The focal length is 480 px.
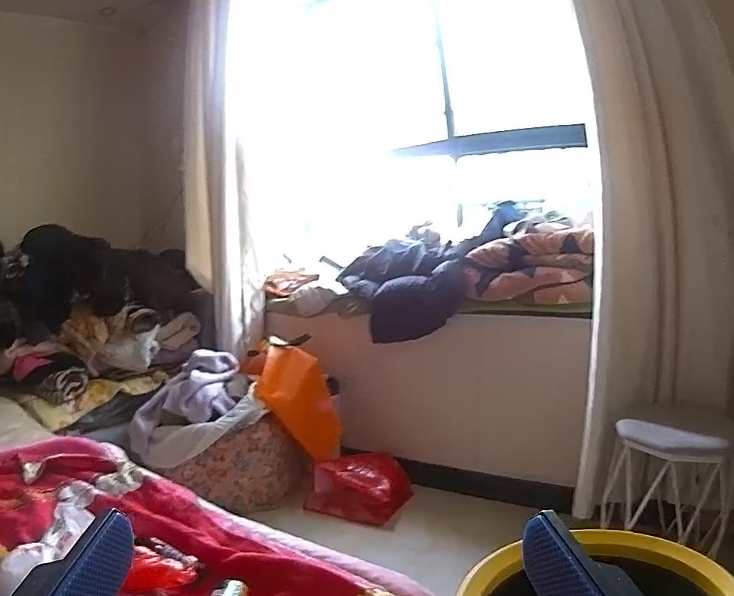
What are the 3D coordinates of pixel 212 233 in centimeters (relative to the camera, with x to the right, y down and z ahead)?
(-65.5, -29.2, 198.4)

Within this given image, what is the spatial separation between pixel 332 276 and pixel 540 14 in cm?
172.3

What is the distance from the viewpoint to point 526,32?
6.774ft

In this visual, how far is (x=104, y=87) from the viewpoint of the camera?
2515 mm

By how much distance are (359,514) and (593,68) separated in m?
1.538

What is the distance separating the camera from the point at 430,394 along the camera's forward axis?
65.29 inches

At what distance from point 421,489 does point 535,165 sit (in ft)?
4.986

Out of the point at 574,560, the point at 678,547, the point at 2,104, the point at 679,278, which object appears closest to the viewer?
the point at 574,560

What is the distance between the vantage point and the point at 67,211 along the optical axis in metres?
2.310

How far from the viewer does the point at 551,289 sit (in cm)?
139.9

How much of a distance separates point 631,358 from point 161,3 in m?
3.114

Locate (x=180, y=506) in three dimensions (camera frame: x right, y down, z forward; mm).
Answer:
(-221, 242, 497)

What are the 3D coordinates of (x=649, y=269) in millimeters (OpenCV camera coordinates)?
(756, -107, 1130)

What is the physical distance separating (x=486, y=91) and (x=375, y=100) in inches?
24.98

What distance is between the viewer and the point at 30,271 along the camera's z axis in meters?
1.551

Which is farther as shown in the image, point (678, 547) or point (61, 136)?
point (61, 136)

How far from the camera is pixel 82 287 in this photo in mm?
1638

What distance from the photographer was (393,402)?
174.3cm

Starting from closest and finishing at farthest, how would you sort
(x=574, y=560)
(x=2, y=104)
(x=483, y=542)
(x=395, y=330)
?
(x=574, y=560) < (x=483, y=542) < (x=395, y=330) < (x=2, y=104)

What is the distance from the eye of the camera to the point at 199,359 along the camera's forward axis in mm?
1643

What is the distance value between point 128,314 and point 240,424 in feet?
2.272

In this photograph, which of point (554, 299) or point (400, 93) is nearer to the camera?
point (554, 299)

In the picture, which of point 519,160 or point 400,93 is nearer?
point 519,160
